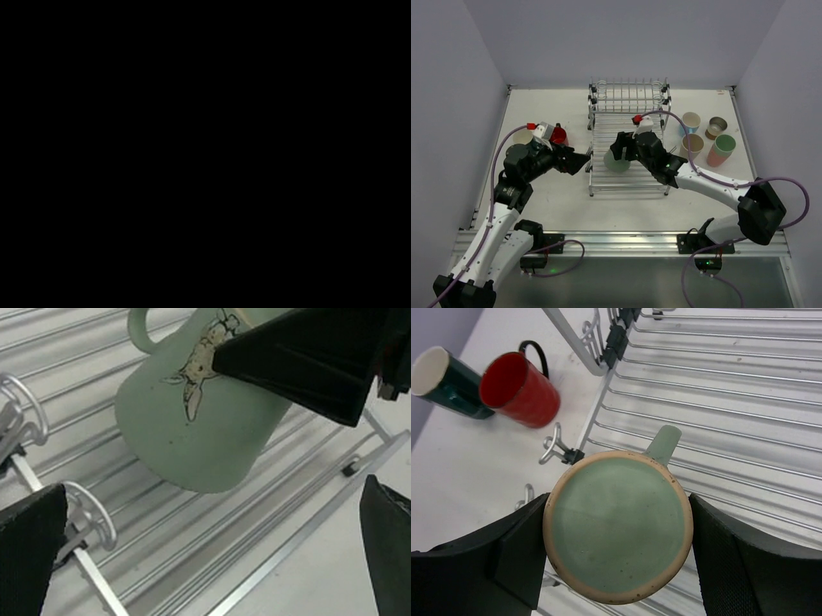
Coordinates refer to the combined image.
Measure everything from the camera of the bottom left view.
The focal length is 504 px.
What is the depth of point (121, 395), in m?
0.314
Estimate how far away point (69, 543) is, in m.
0.280
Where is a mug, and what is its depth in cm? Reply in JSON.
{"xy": [199, 405], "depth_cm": 27.9}
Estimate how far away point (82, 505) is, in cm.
26.5
